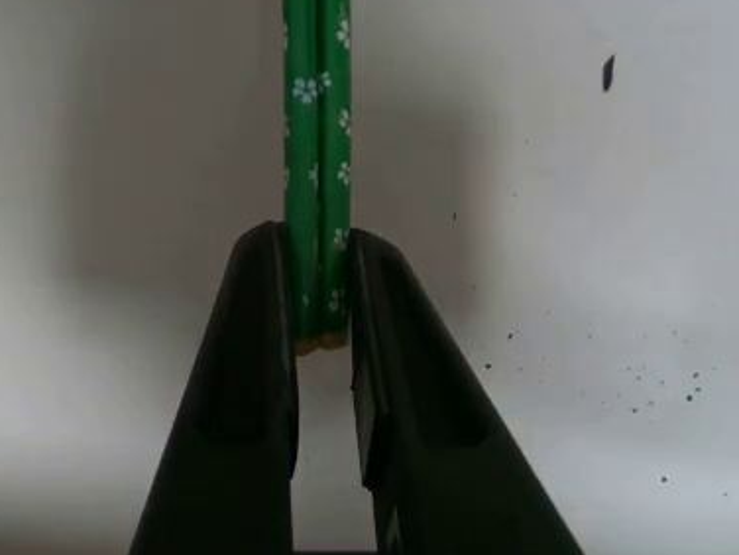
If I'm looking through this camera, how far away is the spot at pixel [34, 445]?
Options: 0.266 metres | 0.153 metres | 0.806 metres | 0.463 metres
0.153 metres
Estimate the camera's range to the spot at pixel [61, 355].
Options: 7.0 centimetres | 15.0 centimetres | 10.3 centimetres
15.0 centimetres
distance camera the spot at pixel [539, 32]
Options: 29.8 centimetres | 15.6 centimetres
15.6 centimetres
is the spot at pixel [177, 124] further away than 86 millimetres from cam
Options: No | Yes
Yes
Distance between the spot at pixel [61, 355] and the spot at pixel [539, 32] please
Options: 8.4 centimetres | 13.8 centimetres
13.8 centimetres
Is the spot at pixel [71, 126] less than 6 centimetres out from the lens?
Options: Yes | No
No
